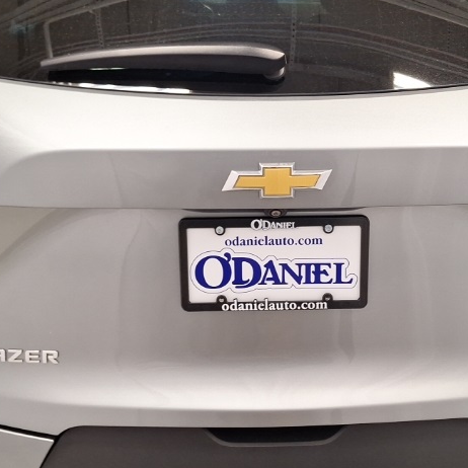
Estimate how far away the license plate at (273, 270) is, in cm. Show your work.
Edges: (180, 264), (367, 262)
Physical size ≈ 30.8 cm
Size in pixels = √((367 − 180)² + (264 − 262)²) = 187 px
Focal length ≈ 690 px
Depth = focal length × physical size / size in pixels = 690 × 30.8 / 187 = 113.6 cm
